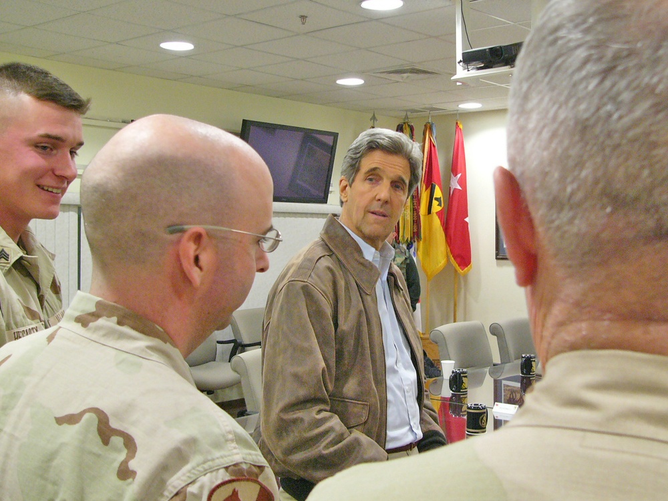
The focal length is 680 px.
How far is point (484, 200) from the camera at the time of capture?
8.96 m

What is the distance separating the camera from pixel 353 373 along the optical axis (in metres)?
1.88

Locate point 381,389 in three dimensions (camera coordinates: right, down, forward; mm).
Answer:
(132, 388, 1912)

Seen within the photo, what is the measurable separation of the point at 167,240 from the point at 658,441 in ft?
2.53

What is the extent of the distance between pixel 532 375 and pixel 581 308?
3.42 m

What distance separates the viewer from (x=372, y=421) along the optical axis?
6.14 feet

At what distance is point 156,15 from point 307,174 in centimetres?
344

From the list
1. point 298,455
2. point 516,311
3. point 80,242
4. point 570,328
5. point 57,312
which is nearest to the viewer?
point 570,328

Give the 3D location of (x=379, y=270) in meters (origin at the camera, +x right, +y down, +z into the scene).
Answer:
(0.14, 0.06, 2.12)

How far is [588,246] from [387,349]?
4.93 feet

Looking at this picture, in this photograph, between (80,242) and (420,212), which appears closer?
(80,242)

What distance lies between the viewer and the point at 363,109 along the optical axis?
8820mm

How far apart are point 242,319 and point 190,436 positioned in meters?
5.18

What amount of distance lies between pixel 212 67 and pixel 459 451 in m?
6.23

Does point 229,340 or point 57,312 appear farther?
point 229,340

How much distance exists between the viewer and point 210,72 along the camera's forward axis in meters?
6.61

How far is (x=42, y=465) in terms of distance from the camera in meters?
0.88

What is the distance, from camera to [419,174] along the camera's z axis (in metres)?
2.44

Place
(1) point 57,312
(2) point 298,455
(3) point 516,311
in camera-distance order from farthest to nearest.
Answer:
(3) point 516,311 → (1) point 57,312 → (2) point 298,455

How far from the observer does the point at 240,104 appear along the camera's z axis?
301 inches

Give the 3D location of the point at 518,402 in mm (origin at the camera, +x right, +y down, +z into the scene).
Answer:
(851, 700, 3145)

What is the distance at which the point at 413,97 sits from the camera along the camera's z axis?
7848mm

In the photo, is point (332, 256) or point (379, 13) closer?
point (332, 256)
